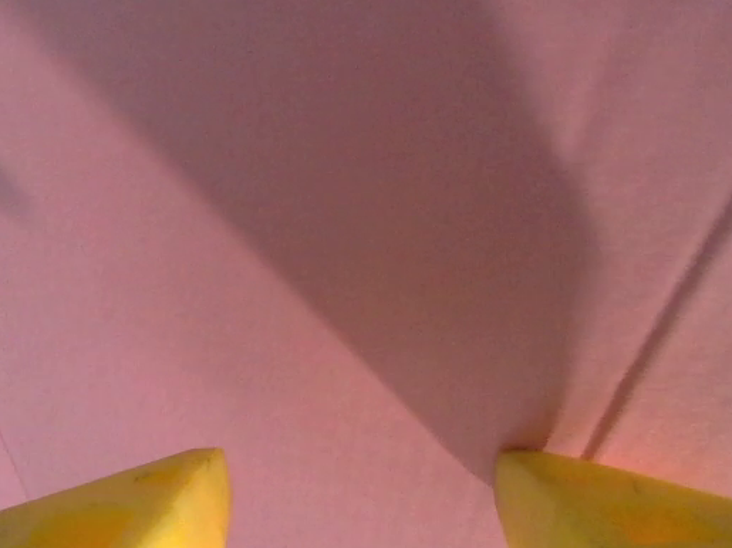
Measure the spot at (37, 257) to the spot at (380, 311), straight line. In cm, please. 7.0 centimetres or so.
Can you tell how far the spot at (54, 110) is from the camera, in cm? Roughly 8.5 centimetres.
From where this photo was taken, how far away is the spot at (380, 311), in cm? That's 8.5 centimetres.
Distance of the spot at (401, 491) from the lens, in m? That's 0.108 metres.
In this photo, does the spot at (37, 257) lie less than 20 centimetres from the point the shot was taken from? yes
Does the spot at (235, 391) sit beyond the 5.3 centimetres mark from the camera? yes
